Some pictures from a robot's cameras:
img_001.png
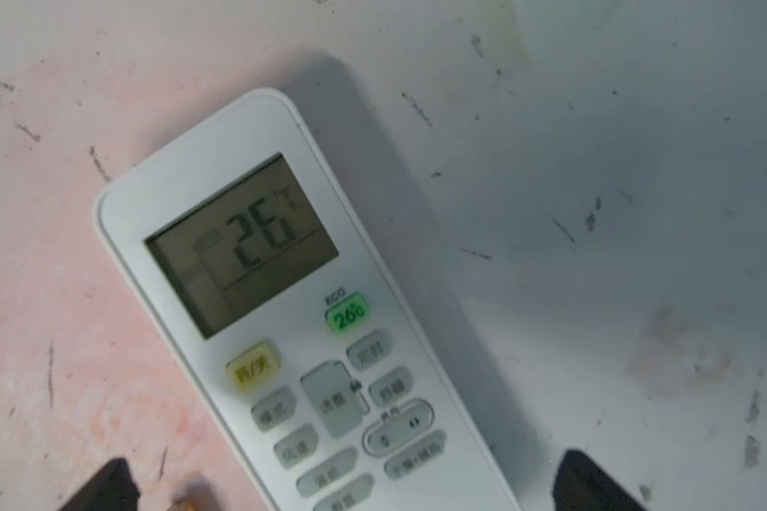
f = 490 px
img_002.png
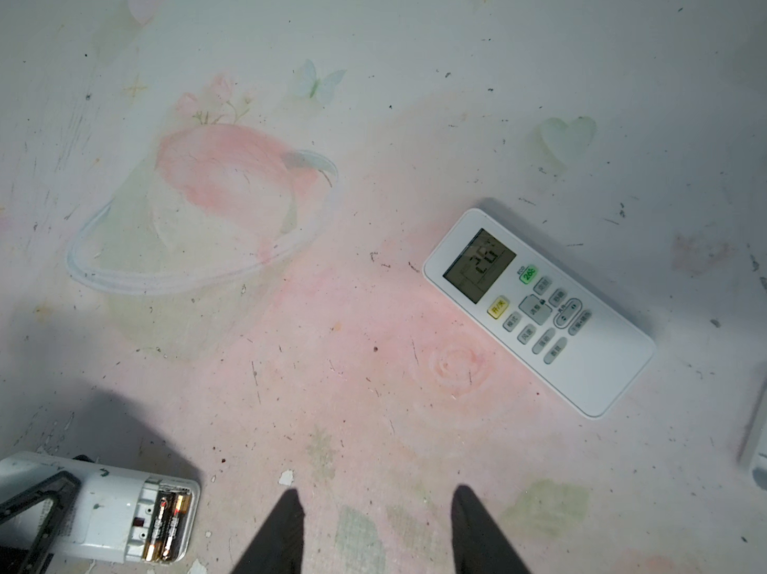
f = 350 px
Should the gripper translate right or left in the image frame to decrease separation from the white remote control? right
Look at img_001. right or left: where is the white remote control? left
